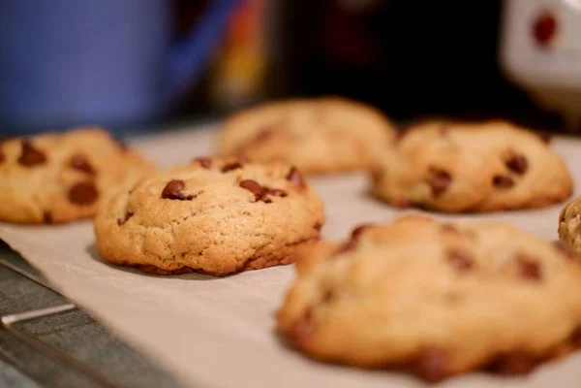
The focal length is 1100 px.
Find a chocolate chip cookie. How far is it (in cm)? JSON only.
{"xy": [211, 218], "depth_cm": 40.4}
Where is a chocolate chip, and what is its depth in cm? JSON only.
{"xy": [512, 364], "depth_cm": 31.8}
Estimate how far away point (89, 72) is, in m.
0.580
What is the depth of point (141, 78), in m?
0.600
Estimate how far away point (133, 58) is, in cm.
59.2
